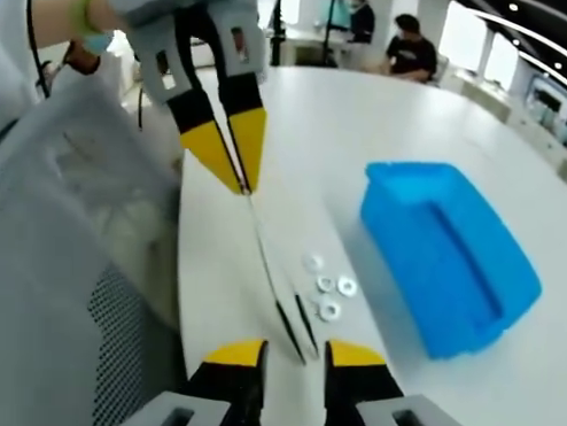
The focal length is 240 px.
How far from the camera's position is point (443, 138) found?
0.401 m

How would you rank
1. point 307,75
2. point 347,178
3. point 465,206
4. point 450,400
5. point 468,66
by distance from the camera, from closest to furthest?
point 450,400
point 465,206
point 347,178
point 307,75
point 468,66

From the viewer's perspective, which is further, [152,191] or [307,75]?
[307,75]

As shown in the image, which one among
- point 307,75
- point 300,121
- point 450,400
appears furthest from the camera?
point 307,75

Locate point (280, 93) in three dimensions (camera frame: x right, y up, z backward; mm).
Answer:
(-8, 252, -472)

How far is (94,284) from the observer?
147mm

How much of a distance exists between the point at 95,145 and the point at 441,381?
1.131 ft

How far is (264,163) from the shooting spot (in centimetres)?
28.5

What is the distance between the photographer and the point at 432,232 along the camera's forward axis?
21.7cm

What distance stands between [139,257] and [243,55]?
0.598 feet

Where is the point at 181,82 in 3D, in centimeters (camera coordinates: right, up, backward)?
(-5.7, 7.3, -11.3)

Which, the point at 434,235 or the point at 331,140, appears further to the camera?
the point at 331,140

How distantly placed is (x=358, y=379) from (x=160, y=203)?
0.237 meters

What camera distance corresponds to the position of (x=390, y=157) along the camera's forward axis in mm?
317

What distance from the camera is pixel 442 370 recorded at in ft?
0.411

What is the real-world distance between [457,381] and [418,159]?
0.307 meters

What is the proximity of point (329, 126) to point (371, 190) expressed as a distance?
0.205 m

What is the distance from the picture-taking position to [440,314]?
12.6 centimetres

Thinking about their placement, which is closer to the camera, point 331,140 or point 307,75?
point 331,140

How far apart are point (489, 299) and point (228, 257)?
0.807ft

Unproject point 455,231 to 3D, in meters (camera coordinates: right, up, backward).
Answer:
(0.183, -0.018, -0.214)

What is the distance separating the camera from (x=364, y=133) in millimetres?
362

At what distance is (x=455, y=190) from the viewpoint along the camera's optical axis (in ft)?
0.709
